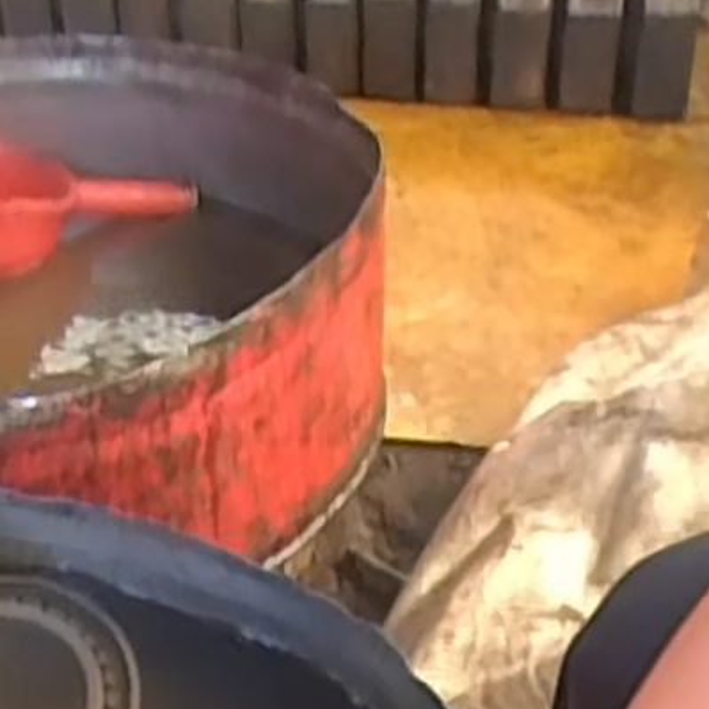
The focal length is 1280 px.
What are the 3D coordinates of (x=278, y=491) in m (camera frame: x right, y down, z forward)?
(-0.049, 0.088, 0.826)

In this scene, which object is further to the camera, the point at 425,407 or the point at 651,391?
the point at 425,407

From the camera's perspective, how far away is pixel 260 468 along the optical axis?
0.804m

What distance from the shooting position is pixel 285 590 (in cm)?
60.0

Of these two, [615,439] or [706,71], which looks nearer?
[615,439]

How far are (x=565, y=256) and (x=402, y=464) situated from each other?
0.389m

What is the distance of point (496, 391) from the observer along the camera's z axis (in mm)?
1285

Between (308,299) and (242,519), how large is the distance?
144 mm

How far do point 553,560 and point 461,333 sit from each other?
530 mm

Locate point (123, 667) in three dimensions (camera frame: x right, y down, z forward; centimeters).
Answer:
(-11.3, 15.2, 62.7)

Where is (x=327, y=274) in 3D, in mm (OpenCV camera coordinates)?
(-17, -52, 826)

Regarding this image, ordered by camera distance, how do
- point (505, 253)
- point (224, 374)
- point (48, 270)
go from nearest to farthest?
1. point (224, 374)
2. point (48, 270)
3. point (505, 253)

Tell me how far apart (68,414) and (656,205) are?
101.2cm

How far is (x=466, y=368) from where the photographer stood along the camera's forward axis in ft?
4.301

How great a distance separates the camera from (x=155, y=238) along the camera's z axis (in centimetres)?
114.9

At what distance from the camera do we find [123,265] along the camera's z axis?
3.752 ft

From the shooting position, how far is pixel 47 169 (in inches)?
46.24

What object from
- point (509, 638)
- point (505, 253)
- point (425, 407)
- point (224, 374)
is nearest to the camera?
point (224, 374)

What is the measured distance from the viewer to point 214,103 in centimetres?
115.1

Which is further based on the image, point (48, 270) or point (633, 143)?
point (633, 143)

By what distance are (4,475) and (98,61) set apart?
566mm

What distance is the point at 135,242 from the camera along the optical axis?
3.786 ft

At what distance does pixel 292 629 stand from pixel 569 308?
2.723 ft
